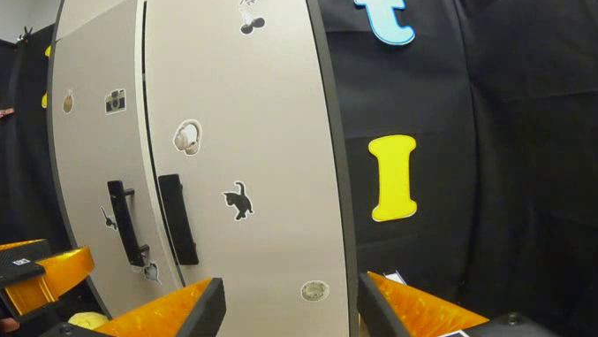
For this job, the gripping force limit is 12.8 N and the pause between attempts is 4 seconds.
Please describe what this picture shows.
A pale two-door cabinet with black handles and assorted stickers stands in front of black cloth decorated with colourful letters, with orange and black gripper fingers at the bottom edge.
How far does the surface at [488, 151] lie from the point of view of this shot? (Unit: mm) Return JSON.
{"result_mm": 807}
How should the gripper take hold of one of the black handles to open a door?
Grip around the bar and pull gently.
Between the cabinet near [246, 180] and the surface at [46, 218], what's the distance? (Unit: mm) Return JSON.
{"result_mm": 799}
the depth at the cabinet near [246, 180]? (Unit: mm) Return JSON.
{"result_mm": 363}
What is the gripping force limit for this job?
12.8 N
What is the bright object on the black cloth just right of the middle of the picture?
It is a yellow capital letter I.
Is the surface at [149, 51] less than 770 millimeters away from where the picture was taken? Return JSON.
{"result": true}
